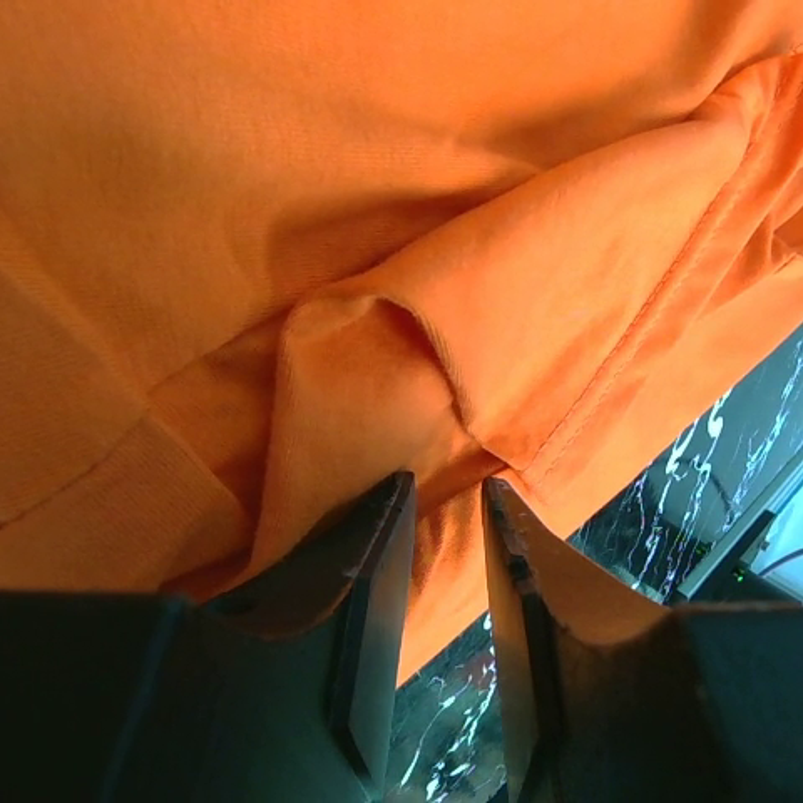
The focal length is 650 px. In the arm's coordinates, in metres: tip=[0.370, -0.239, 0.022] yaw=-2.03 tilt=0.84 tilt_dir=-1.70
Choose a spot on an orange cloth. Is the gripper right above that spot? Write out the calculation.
Orange cloth: pixel (256, 258)
Spot straight below the gripper: (437, 488)
Error right in the image ≈ -0.032 m
Error up in the image ≈ 0.062 m
Image right, in the arm's axes = (cos(yaw), sin(yaw)) = (cos(-2.03), sin(-2.03)) = (-0.443, -0.896)
Image up, in the arm's axes = (-sin(yaw), cos(yaw)) = (0.896, -0.443)
Move = error right × image right + error up × image up = -0.032 × (-0.443, -0.896) + 0.062 × (0.896, -0.443) = (0.070, 0.001) m
New position = tip + move = (0.370, -0.239) + (0.070, 0.001) = (0.440, -0.238) m
Distance to move = √(0.070² + 0.001²) = 0.070 m
Lined up (within 0.02 m)? 0.070 ≥ 0.02, so no
